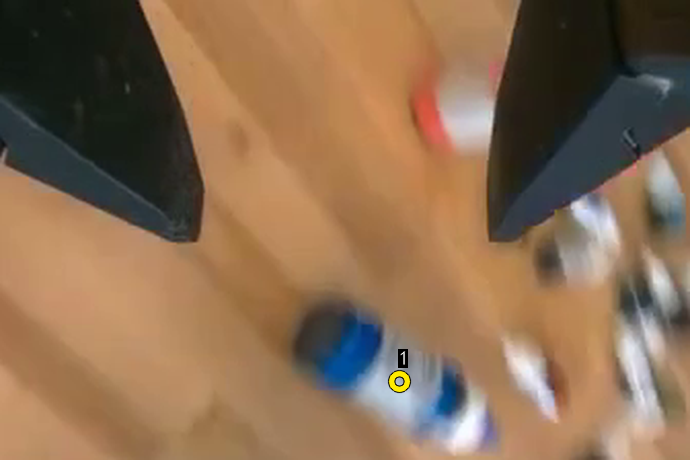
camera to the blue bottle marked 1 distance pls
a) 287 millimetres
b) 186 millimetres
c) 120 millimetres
a
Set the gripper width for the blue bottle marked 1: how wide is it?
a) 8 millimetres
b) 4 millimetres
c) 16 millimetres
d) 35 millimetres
d
